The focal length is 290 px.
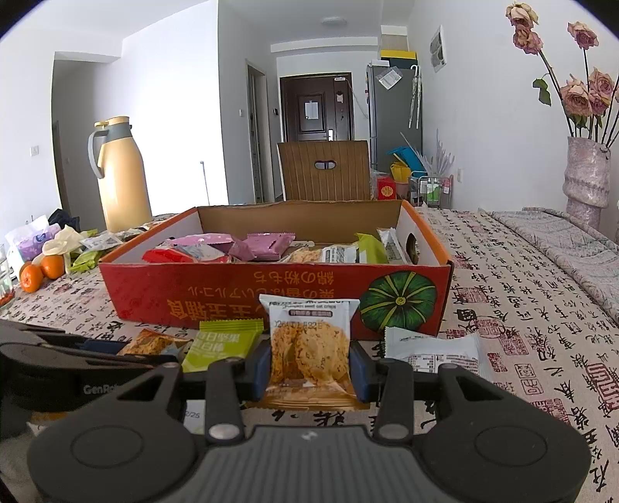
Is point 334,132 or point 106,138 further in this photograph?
point 334,132

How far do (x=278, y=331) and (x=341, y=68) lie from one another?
4898 mm

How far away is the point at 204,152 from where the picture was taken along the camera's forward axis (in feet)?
8.30

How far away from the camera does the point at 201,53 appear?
2.04m

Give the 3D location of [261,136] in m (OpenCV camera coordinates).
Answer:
(-0.680, -1.994, 3.627)

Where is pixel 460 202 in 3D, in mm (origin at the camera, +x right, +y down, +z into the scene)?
(975, -497, 1653)

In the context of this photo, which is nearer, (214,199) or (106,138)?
(106,138)

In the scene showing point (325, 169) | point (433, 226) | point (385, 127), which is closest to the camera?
point (433, 226)

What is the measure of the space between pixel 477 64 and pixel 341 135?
3446 mm

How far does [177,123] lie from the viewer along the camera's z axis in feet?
7.90

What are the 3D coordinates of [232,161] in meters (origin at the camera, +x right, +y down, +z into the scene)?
(-0.819, -1.227, 2.766)

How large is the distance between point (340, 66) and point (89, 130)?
378.6 centimetres

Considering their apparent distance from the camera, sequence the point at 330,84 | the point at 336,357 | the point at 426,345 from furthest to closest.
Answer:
the point at 330,84 → the point at 426,345 → the point at 336,357

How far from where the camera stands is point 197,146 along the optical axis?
8.230 feet

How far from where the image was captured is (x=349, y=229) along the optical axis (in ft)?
1.34

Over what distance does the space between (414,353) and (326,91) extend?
4849 mm

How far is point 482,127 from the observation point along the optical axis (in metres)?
1.18

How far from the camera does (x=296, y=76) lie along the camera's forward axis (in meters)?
3.82

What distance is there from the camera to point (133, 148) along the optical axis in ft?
1.91

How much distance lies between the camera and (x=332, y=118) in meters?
4.13

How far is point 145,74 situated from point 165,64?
0.29m

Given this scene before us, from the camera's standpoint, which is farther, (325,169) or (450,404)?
(325,169)

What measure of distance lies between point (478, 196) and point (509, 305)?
1.39 meters
